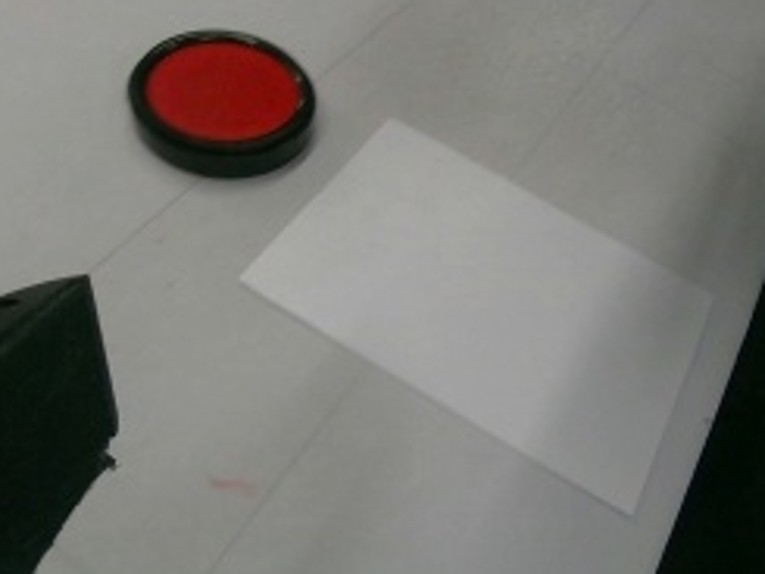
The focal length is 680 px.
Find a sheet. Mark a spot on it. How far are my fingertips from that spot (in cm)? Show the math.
Where the fingertips would meet: pixel (429, 335), depth ≈ 10.8 cm
Sheet: pixel (488, 313), depth ≈ 24.0 cm
Forward = object depth − fingertip depth = 24.0 − 10.8 = 13.2 cm
Right of the fingertips ≈ 2.7 cm
Down from the fingertips ≈ -1.4 cm
Straight-line distance = √(forward² + right² + down²) = √(13.2² + 2.7² + (-1.4)²) = 13.5 cm
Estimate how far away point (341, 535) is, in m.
0.192
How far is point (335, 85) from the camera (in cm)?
28.5
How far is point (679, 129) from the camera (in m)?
0.313
